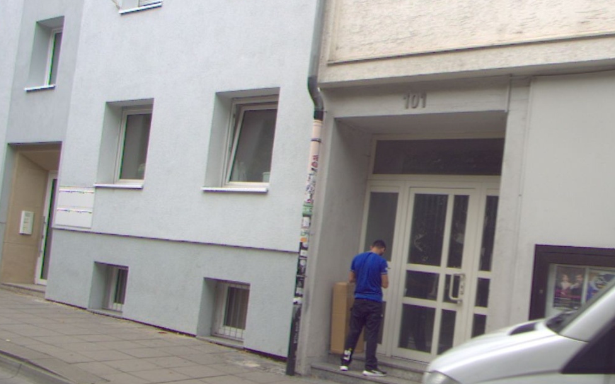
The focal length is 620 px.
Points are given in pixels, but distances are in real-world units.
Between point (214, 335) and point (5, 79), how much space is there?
7.74 metres

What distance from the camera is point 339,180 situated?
316 inches

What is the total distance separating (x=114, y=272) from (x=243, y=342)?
349 centimetres

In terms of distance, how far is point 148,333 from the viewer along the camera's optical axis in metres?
9.58

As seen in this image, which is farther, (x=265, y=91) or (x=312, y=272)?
(x=265, y=91)

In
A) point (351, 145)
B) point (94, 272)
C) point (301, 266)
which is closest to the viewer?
point (301, 266)

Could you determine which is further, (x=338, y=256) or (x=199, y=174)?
(x=199, y=174)

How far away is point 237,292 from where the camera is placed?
957 cm

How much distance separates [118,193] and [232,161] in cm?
228

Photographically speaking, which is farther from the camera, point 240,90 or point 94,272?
point 94,272

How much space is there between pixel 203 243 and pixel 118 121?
11.4 feet

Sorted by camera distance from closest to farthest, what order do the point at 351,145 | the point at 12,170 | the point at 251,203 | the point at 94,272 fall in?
the point at 351,145
the point at 251,203
the point at 94,272
the point at 12,170

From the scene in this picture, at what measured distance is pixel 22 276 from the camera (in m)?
13.7

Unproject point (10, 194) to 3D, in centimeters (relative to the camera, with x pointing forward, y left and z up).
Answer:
(1387, 579, -14)

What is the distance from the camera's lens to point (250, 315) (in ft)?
28.8

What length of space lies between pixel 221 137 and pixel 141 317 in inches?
119

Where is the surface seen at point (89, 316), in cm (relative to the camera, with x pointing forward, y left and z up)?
(1088, 349, -201)

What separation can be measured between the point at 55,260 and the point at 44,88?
3.22m

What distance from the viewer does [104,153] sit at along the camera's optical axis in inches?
465

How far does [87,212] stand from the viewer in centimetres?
1172

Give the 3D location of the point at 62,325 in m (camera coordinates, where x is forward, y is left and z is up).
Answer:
(9.64, 3.45, -1.88)

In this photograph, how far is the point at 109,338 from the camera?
873 cm

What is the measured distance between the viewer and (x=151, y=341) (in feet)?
29.1
